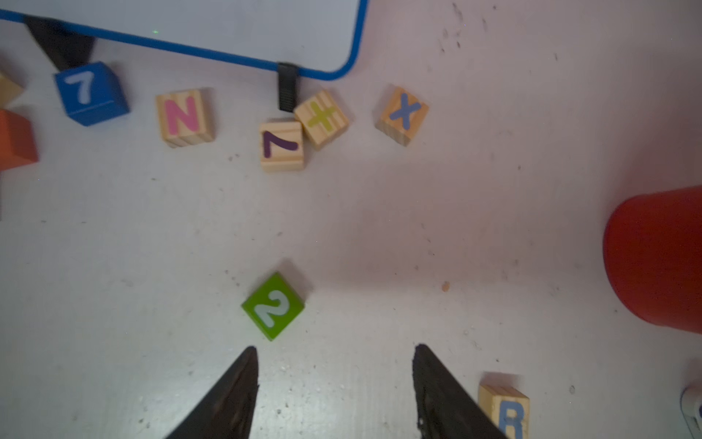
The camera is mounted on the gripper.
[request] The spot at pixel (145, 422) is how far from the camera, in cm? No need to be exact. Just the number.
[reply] 16
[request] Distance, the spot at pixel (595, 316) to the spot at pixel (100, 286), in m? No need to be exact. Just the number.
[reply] 0.38
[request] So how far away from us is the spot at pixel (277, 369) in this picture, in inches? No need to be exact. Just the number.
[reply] 7
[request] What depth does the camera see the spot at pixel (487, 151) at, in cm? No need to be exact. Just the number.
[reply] 21
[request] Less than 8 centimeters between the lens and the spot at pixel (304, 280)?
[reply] No.
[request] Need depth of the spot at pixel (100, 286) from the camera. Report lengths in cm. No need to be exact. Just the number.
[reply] 16
